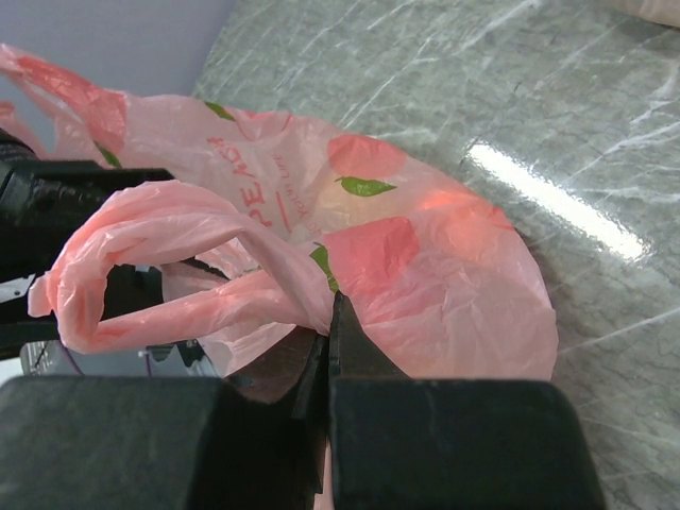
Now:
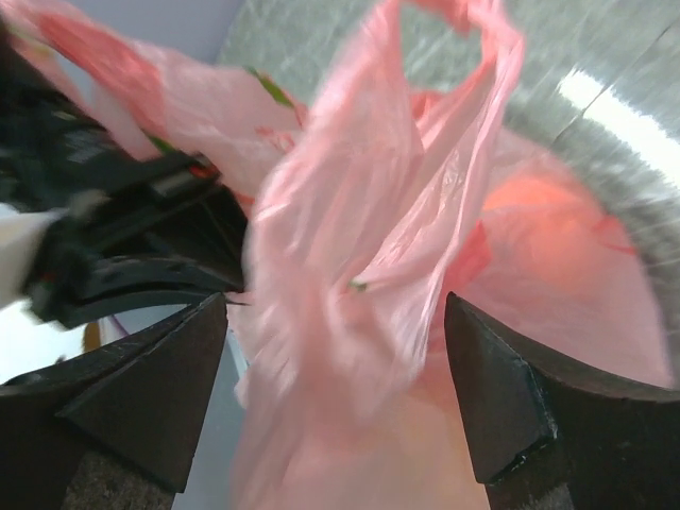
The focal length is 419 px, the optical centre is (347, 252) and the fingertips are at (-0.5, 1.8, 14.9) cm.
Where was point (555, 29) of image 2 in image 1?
[447, 90]
